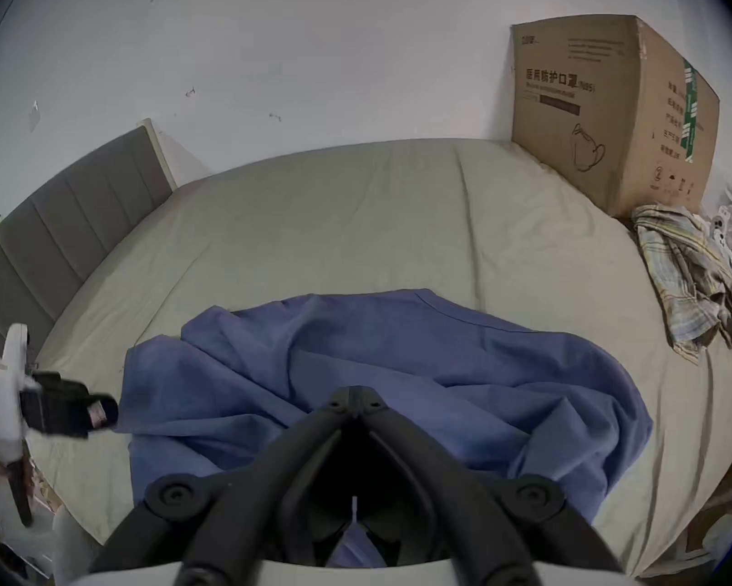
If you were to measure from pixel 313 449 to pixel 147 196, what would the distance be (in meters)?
1.190

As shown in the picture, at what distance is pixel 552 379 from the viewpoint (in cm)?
20.2

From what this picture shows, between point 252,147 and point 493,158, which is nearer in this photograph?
point 493,158

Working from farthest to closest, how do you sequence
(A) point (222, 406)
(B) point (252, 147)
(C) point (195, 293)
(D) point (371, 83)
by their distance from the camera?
(B) point (252, 147) → (D) point (371, 83) → (C) point (195, 293) → (A) point (222, 406)

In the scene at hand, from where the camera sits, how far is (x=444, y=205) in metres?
0.459

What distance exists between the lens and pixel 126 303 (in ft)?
1.206

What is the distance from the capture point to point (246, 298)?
339mm

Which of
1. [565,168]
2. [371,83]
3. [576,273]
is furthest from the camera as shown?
[371,83]

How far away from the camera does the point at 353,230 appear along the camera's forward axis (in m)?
0.427

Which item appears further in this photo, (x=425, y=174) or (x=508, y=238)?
(x=425, y=174)

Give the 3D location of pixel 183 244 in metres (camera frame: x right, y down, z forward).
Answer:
(-0.414, -0.107, 0.485)

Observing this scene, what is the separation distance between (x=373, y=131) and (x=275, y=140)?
38.3 centimetres

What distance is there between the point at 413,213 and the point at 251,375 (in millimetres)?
369

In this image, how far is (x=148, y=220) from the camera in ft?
2.283

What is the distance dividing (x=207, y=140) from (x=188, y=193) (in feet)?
0.849

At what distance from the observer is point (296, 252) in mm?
401

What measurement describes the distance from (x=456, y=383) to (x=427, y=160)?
0.630 meters

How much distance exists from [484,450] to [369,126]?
3.282 ft

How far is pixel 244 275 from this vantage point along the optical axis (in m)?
0.376

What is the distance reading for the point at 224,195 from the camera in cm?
66.6

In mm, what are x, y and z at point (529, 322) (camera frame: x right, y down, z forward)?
(189, 36, 262)

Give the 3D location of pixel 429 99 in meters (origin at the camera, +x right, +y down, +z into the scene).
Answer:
(0.237, -0.699, 0.748)

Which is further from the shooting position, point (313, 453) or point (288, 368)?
point (288, 368)
